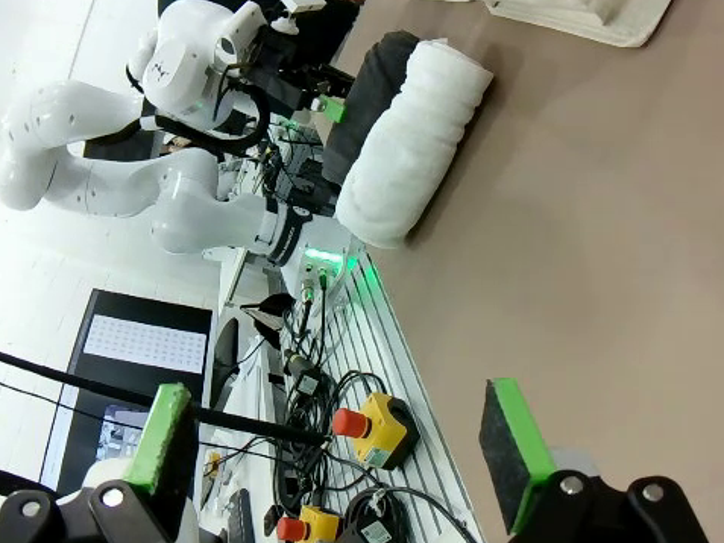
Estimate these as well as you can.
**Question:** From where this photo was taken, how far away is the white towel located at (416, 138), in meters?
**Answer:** 0.503 m.

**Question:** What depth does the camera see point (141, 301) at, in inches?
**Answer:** 57.0 in.

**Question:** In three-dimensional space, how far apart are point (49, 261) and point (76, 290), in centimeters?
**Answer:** 37.2 cm.

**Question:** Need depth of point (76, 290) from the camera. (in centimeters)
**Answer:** 366.5 cm.

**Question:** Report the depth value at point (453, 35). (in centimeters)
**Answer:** 63.1 cm.

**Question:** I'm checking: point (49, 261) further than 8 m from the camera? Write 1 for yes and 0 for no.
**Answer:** 0

